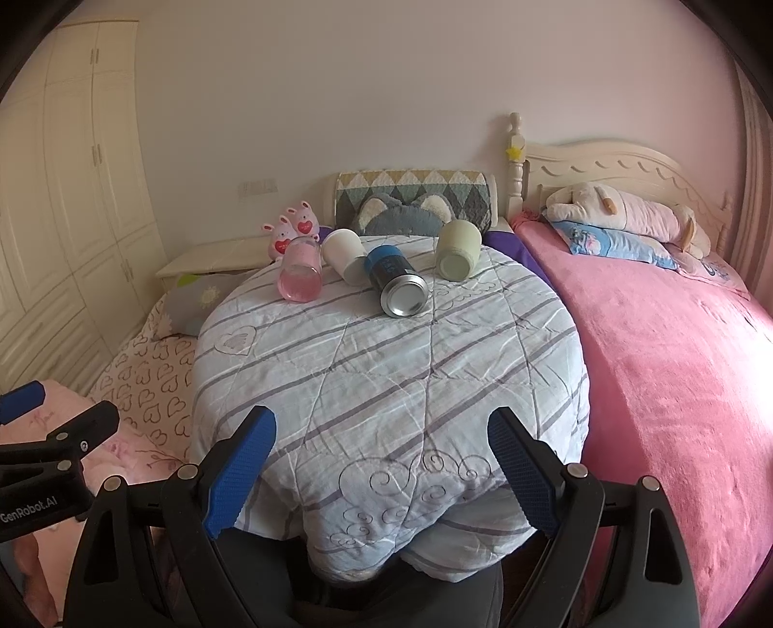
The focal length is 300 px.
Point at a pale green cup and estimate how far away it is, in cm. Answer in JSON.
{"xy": [457, 251], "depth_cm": 43.0}
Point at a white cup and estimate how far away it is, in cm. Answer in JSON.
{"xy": [342, 247], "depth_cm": 46.8}
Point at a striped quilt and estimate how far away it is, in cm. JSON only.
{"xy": [382, 465], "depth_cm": 22.5}
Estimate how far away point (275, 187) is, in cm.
139.3
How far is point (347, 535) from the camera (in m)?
0.236
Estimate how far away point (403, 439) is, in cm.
23.9
